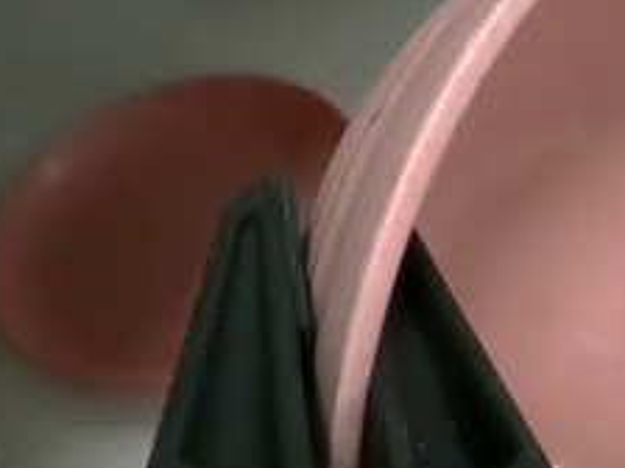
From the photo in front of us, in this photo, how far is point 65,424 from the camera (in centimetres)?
33.9

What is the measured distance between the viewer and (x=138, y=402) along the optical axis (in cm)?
34.2

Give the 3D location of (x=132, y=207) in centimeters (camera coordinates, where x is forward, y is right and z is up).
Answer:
(40.7, -8.0, 1.1)

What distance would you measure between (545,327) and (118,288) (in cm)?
24.3

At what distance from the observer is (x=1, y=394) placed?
1.162 feet

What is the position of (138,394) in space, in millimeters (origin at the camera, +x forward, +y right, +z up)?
(339, -65, -61)

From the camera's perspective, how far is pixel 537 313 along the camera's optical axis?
0.547ft

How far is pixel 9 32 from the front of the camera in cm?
56.7

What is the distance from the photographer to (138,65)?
20.17 inches

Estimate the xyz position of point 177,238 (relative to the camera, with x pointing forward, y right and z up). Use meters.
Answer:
(0.393, -0.058, -0.003)

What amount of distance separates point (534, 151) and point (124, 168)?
29.1cm

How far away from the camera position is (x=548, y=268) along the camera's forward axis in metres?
0.166

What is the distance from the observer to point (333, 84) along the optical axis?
1.518 ft

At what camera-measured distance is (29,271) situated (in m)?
0.384
